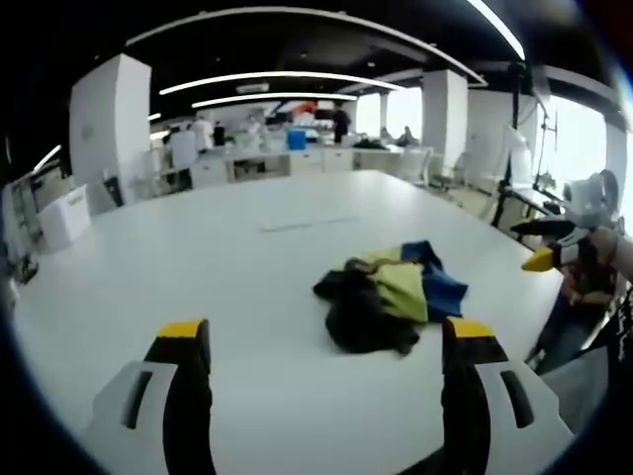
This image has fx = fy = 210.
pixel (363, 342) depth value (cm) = 24.0
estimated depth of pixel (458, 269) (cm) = 39.1
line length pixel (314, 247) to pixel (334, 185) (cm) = 52.9
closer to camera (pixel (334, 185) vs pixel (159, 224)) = pixel (159, 224)
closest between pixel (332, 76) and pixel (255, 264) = pixel (255, 264)
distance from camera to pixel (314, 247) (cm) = 47.6
